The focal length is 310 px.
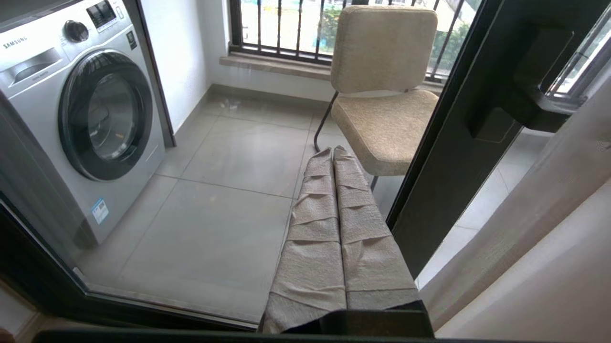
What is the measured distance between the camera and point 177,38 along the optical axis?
1567mm

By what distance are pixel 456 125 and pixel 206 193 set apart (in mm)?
1321

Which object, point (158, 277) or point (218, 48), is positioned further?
point (218, 48)

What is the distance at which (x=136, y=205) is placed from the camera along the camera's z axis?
55.75 inches

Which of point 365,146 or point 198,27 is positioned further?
point 198,27

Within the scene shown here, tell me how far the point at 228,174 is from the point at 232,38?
3.211ft

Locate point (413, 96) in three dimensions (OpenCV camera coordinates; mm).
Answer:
(551, -413, 1613)

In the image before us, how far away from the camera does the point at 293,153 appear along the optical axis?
70.09 inches

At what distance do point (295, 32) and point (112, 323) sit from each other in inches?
69.26

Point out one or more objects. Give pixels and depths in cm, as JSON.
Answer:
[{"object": "black door handle", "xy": [525, 81], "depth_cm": 32.3}]

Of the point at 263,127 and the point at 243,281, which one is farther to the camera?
the point at 263,127

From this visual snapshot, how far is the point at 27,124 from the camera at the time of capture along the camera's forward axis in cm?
82.2

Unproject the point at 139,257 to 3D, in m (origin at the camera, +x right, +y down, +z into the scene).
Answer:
(-0.683, 0.330, 1.243)

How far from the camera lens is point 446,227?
0.517 m

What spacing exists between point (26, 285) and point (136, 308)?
310mm

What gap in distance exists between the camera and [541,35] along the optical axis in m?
0.293

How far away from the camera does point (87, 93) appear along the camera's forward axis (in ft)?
3.213

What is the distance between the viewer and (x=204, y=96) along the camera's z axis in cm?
201.6
